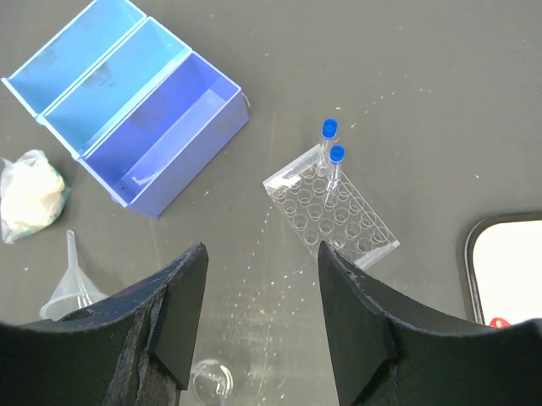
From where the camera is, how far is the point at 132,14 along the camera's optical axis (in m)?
0.390

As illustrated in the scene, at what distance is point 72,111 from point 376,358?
0.418m

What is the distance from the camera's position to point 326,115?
0.399 meters

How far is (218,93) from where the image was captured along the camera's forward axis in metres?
0.407

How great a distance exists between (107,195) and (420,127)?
1.256ft

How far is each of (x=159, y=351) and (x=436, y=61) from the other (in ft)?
1.460

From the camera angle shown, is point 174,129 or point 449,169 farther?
point 174,129

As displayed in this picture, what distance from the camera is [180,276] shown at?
0.337 feet

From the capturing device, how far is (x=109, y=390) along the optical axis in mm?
61

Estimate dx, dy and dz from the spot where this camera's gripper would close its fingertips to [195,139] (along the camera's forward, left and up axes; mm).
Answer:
(186, 73, 88)

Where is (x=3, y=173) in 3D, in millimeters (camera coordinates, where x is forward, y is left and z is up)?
(392, 319, 38)

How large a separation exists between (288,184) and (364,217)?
0.091 meters

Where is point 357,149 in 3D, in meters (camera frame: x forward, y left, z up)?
(0.384, -0.101, 0.066)

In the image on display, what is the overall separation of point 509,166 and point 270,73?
0.975 feet

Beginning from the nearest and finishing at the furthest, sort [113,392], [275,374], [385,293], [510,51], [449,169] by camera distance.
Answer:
[113,392] < [385,293] < [275,374] < [449,169] < [510,51]

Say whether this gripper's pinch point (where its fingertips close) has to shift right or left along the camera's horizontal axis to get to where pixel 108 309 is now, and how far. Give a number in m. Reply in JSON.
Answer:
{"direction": "left", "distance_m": 0.034}

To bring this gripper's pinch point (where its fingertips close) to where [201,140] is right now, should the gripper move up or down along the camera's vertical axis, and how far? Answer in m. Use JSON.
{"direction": "up", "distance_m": 0.089}

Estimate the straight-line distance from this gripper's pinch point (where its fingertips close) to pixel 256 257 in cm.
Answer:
22.3

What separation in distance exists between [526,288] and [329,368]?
21.1 cm

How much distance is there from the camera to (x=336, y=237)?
0.359 m

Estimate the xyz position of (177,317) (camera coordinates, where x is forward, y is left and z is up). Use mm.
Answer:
(99, 28, -33)

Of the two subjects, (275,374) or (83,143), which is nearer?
(275,374)

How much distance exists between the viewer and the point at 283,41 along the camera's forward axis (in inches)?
16.95

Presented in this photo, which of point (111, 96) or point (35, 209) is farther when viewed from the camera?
point (111, 96)

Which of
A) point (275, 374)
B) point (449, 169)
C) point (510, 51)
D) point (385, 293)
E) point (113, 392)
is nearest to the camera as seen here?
point (113, 392)

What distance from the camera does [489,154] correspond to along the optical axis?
0.366 metres

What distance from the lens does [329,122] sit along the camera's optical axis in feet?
0.974
